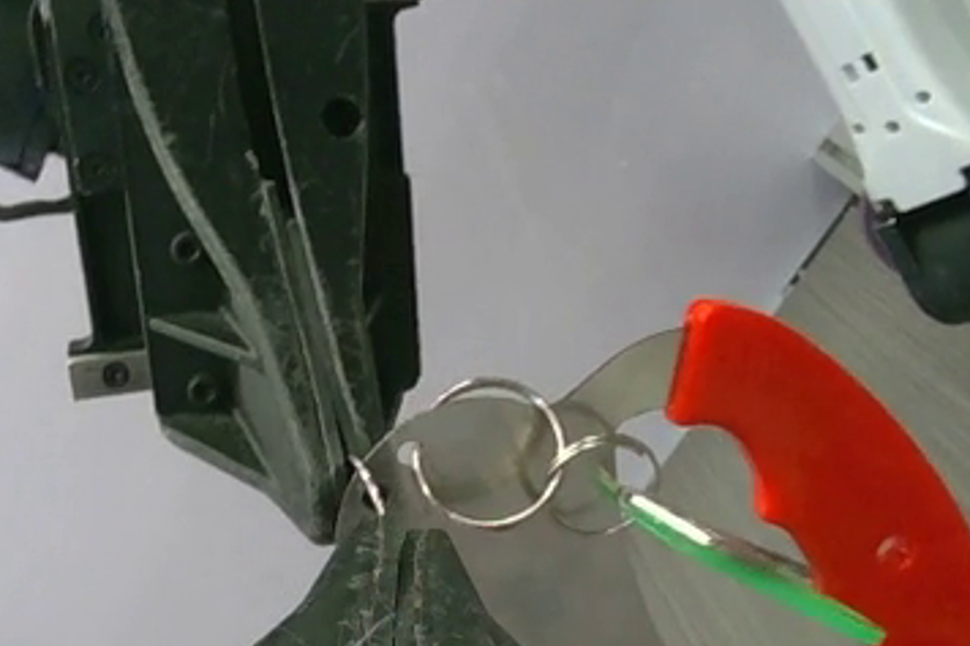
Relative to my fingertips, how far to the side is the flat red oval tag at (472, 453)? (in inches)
0.5 to the right
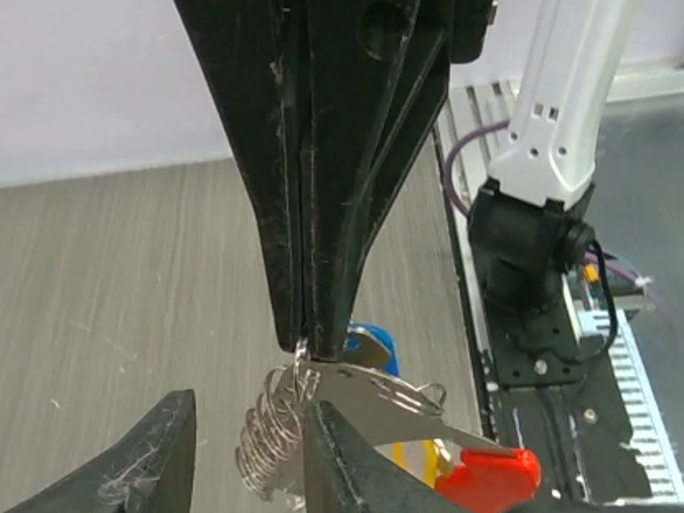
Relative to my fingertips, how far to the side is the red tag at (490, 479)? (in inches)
2.8 to the right
